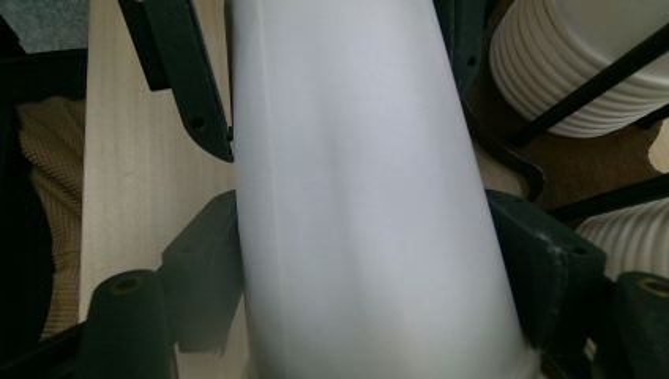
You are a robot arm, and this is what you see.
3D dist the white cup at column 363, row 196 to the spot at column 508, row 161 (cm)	12.6
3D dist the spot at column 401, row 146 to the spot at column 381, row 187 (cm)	0.9
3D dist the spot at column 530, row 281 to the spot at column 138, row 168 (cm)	15.6
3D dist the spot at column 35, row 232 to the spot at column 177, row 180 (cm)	13.5
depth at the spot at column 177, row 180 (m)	0.152
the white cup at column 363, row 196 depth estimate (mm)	60
